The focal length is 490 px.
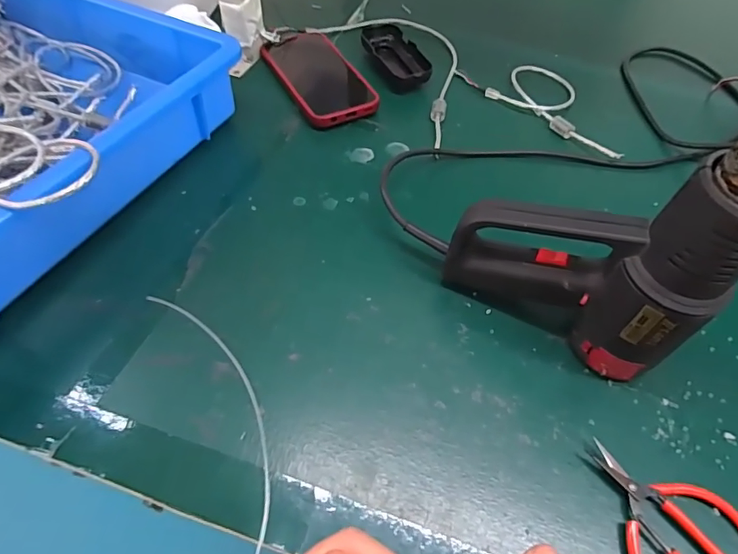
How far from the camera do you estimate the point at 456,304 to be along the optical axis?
0.403 m

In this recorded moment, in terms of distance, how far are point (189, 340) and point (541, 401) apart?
10.46 inches

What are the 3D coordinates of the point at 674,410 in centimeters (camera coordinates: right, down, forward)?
(23.1, 10.0, 35.5)

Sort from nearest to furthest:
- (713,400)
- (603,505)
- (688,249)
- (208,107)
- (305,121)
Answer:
1. (688,249)
2. (603,505)
3. (713,400)
4. (208,107)
5. (305,121)

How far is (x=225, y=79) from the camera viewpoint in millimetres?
470

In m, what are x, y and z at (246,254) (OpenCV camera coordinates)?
(-0.102, -0.021, 0.422)

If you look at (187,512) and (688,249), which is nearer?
(688,249)

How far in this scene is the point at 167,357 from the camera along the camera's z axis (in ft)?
1.223

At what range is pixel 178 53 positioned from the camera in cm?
50.0

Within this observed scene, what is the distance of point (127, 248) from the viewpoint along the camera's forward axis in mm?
428

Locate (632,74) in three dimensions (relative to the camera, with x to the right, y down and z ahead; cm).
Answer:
(33.3, -25.6, 57.4)

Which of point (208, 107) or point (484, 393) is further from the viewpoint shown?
point (208, 107)

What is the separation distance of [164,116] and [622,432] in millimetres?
443

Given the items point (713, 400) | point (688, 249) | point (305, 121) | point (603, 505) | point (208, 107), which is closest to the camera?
point (688, 249)

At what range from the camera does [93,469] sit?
33.6cm

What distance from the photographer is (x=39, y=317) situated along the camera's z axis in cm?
39.2

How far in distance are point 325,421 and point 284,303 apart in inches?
3.96

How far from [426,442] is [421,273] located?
14.3cm

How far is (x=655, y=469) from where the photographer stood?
331 mm

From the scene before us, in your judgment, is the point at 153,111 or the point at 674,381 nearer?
the point at 674,381

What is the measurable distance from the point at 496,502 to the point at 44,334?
1.164 feet

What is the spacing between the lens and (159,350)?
37.4 centimetres

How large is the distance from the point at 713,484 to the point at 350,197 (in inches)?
14.35
